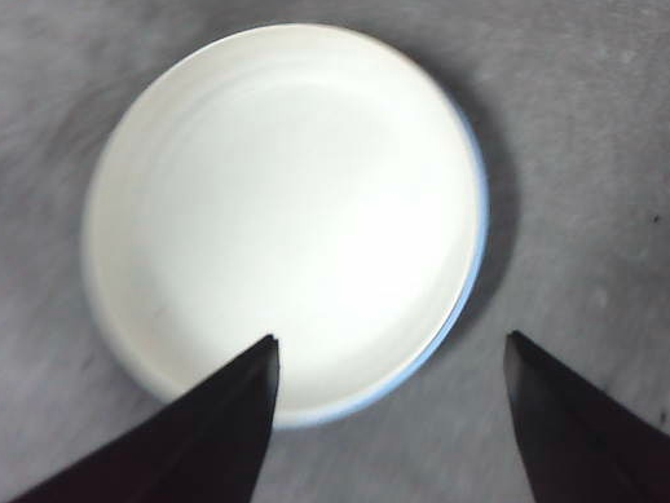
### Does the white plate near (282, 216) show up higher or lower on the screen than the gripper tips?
Higher.

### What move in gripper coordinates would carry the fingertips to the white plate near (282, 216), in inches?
2.3 left, then 1.7 down, then 7.3 forward

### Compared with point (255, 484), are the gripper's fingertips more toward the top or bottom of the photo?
Top.

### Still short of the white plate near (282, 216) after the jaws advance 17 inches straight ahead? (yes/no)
No.

